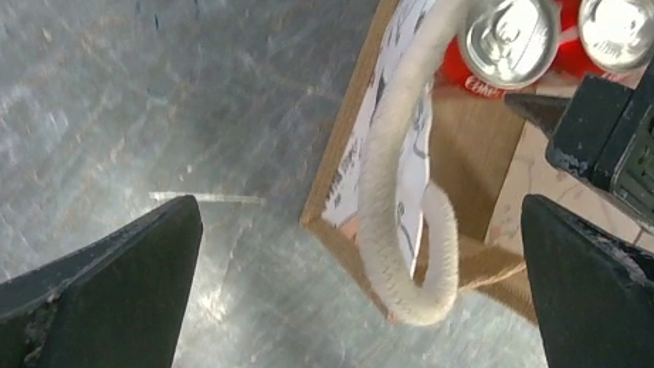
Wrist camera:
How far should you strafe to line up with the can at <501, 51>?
right 6.7 cm
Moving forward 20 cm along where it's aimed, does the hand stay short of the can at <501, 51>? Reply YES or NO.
NO
